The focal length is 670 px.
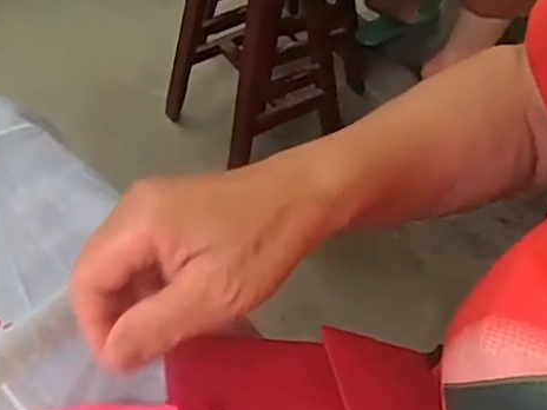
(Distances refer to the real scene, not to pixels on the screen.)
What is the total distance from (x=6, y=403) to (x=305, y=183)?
6.72 inches

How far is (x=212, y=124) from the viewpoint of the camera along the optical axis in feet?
6.037

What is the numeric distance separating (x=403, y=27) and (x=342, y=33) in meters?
0.163

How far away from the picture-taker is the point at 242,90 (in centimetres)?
146.7

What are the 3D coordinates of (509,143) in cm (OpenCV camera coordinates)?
(12.6, -3.3, 38.1)

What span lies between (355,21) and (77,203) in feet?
4.640

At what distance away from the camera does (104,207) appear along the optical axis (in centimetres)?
37.4

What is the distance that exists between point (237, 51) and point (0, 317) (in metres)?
1.463

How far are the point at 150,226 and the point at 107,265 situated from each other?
0.025 meters

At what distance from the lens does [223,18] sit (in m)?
1.645

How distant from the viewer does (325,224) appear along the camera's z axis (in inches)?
11.68

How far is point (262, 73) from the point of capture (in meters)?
1.456

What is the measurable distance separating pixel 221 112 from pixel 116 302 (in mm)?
1575

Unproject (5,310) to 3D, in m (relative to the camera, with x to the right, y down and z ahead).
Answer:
(-0.137, 0.054, 0.331)

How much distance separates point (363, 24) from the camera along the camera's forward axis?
1689 millimetres

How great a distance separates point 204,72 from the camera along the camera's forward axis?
1.721 meters

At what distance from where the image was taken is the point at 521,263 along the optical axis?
0.298m

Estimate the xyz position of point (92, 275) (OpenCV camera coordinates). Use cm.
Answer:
(-7.6, 2.9, 27.3)
